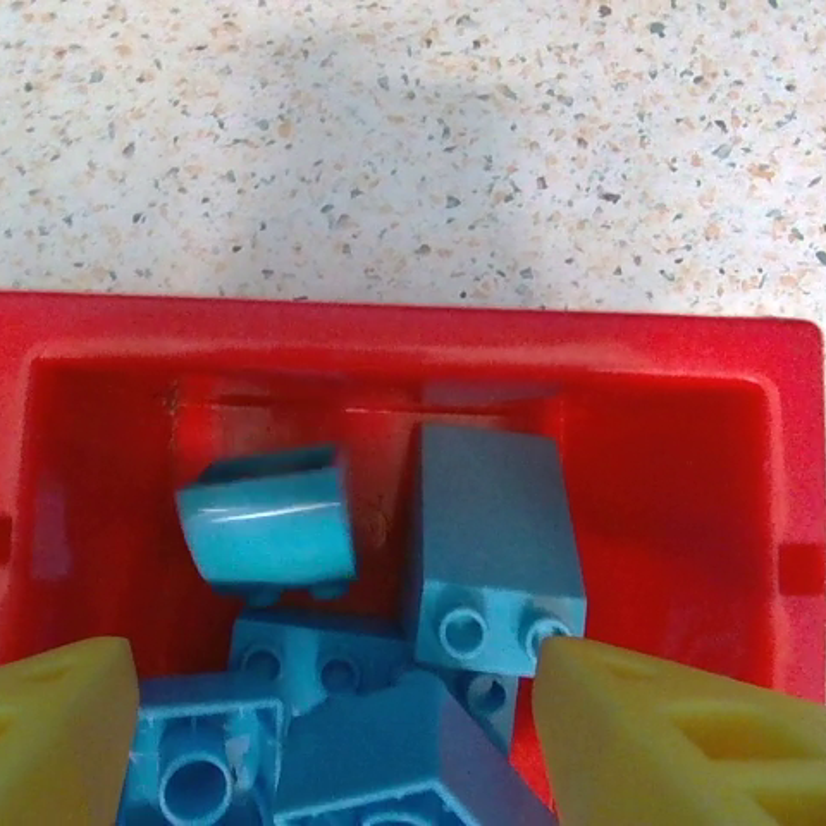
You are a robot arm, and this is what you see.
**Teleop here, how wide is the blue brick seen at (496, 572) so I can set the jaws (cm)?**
3.3 centimeters

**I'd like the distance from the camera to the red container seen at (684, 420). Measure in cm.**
11.4 centimeters

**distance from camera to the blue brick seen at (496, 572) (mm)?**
131 millimeters

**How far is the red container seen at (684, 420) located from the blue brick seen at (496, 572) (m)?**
0.044 meters

